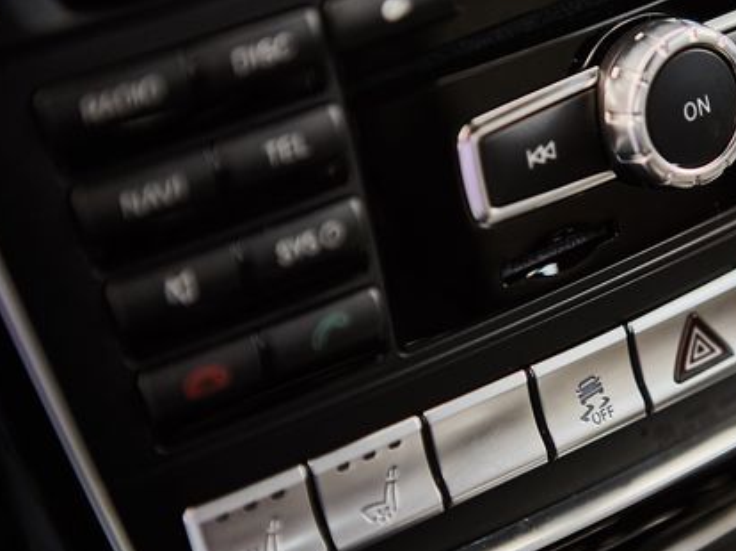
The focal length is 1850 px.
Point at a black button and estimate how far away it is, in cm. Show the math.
Pixel: (114, 98)
Opposite edges: (40, 118), (189, 79)
Span in the image = √((189 − 40)² + (118 − 79)²) = 154 px
Real span ≈ 2.4 cm
Distance = focal length × real span ÷ span in the image = 1850 × 2.4 ÷ 154 = 28.8 cm
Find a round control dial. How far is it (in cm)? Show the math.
Pixel: (674, 102)
Opposite edges: (669, 18), (680, 187)
Span in the image = √((680 − 669)² + (187 − 18)²) = 169 px
Real span ≈ 3.0 cm
Distance = focal length × real span ÷ span in the image = 1850 × 3.0 ÷ 169 = 32.8 cm
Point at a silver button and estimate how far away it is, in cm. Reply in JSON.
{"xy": [696, 340], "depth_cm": 35.8}
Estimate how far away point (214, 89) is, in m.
0.296
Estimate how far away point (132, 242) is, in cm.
29.7
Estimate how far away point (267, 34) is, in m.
0.299
